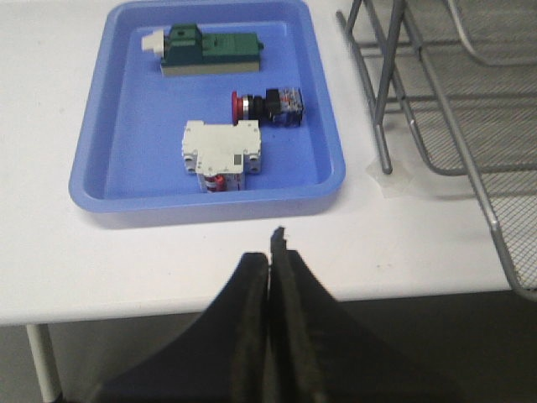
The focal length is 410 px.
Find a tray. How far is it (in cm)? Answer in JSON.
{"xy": [127, 165], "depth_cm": 42.9}
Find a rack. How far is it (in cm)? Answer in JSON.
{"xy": [482, 109], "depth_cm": 46.6}
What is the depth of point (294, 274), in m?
0.10
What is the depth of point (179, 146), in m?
0.45
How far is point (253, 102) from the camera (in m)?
0.44
